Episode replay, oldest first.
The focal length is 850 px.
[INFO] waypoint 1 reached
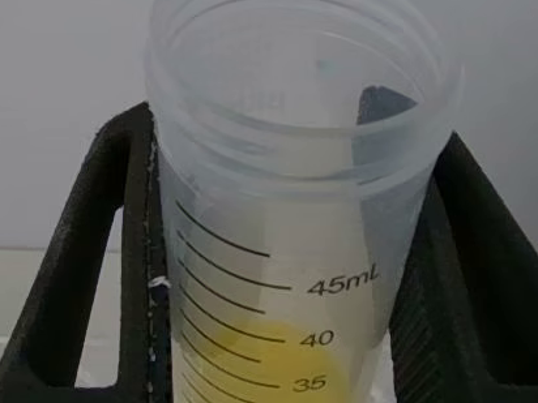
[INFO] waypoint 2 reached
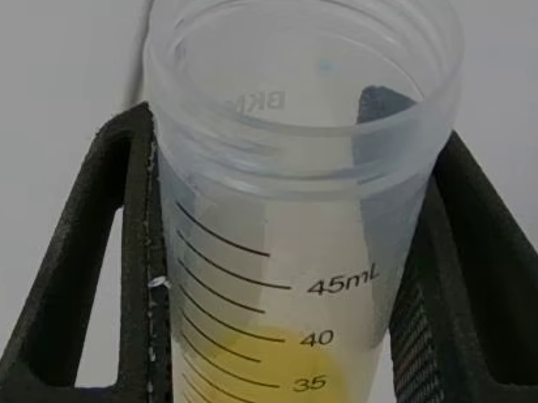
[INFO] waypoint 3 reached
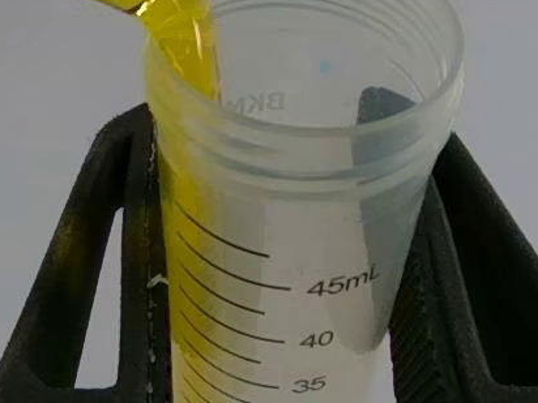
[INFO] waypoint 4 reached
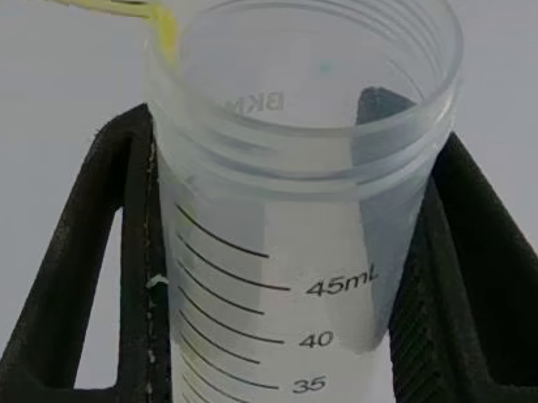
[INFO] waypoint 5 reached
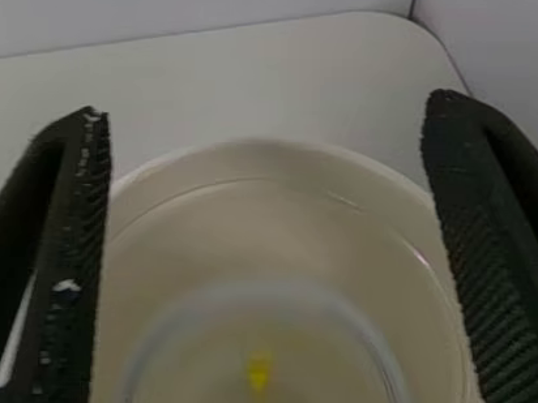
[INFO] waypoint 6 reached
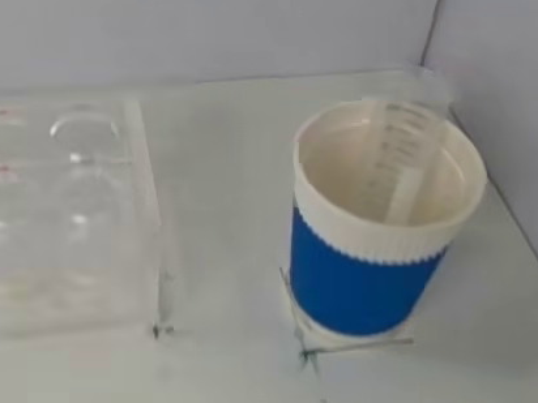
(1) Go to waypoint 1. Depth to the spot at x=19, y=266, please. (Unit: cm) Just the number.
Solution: 33.3
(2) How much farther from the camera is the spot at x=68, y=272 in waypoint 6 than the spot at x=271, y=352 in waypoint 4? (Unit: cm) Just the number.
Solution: 23.3
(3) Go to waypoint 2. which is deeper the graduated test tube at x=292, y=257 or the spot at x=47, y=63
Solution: spot at x=47, y=63
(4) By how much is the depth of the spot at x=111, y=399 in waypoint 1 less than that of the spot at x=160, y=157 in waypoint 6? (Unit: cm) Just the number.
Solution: 38.5
